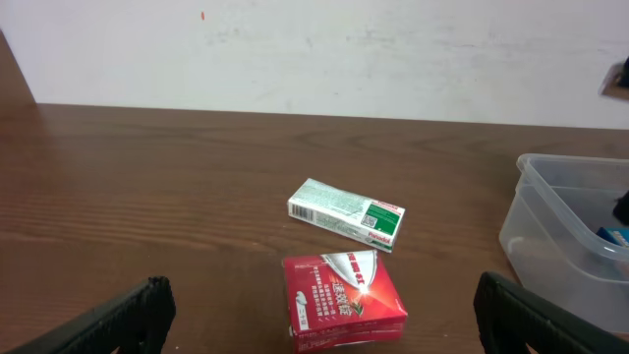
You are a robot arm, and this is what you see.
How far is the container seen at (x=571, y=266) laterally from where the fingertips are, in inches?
7.4 to the right
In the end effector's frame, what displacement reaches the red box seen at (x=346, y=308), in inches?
0.9 to the right; 4.6 down; 3.8 forward
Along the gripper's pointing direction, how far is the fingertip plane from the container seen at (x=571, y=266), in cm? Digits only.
11.0
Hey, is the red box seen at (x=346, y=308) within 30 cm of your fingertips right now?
yes
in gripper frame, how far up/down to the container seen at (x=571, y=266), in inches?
3.5 down
